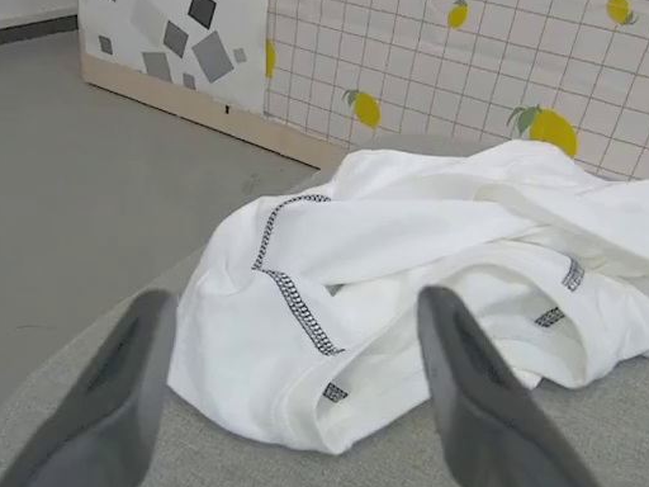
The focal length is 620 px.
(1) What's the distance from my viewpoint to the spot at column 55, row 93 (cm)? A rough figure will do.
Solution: About 151 cm
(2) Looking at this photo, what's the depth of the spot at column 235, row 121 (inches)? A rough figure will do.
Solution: About 54 in
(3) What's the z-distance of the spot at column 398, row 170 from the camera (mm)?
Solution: About 411 mm
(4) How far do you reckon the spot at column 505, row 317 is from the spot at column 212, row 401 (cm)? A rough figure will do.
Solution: About 15 cm
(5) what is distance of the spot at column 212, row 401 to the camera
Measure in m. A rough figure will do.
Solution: About 0.28 m
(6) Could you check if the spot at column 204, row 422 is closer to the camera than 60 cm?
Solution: Yep
